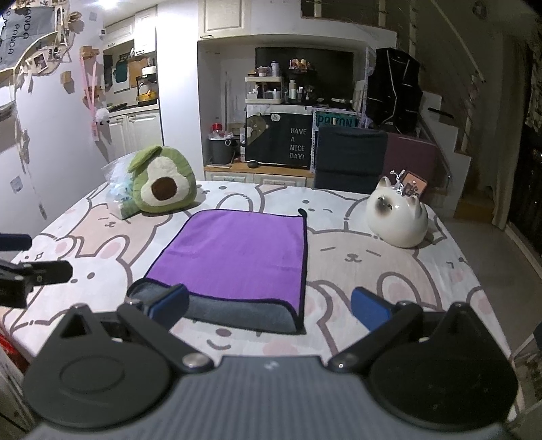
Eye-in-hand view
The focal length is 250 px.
The distance from the camera to the surface at (x=79, y=131) is 90 cm.
The distance from the camera to the surface at (x=425, y=93) is 157 cm.
The distance from the camera to the surface at (x=320, y=104) is 210 cm.
